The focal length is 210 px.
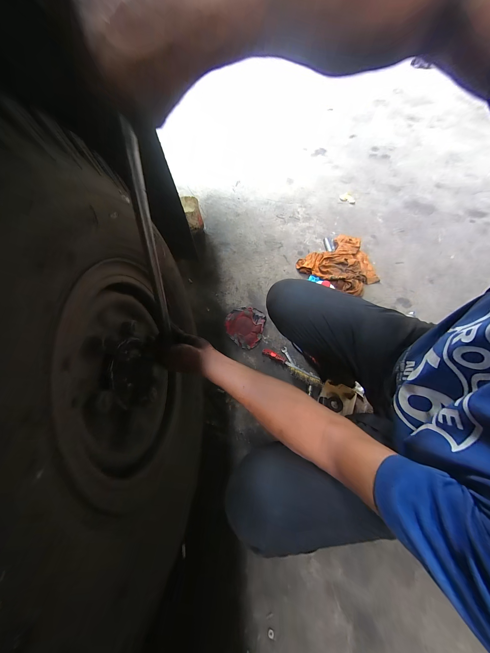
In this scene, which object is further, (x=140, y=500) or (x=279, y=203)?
(x=279, y=203)

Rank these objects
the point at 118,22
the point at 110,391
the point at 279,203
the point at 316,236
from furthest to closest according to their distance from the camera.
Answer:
the point at 279,203 > the point at 316,236 > the point at 110,391 > the point at 118,22

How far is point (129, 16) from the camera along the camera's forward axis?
0.433 feet

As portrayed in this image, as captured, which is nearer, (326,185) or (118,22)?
(118,22)

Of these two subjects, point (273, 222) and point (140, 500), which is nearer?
point (140, 500)

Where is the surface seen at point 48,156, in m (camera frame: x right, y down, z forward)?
(-0.210, -0.182, 0.230)

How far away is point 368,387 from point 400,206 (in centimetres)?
116.0

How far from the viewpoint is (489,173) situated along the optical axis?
1.177 meters

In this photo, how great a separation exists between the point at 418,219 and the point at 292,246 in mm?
678

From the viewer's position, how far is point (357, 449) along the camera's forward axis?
10.10 inches

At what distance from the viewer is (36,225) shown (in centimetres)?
19.3

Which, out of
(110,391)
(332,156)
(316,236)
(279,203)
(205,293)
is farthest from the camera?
(332,156)

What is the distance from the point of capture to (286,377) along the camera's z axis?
0.801 m

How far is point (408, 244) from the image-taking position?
1046mm

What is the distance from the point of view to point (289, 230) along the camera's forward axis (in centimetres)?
112.1

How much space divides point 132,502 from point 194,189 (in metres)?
1.482

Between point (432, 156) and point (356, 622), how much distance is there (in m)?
2.116

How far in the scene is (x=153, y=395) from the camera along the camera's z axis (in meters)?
0.480

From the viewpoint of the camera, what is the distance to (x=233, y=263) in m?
1.051

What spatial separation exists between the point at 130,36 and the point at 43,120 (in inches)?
8.03

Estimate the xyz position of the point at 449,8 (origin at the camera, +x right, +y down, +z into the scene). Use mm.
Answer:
(166, -258, 174)

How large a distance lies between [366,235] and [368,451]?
113.1 centimetres

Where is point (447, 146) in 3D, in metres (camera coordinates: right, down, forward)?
(1.229, -1.092, 1.302)
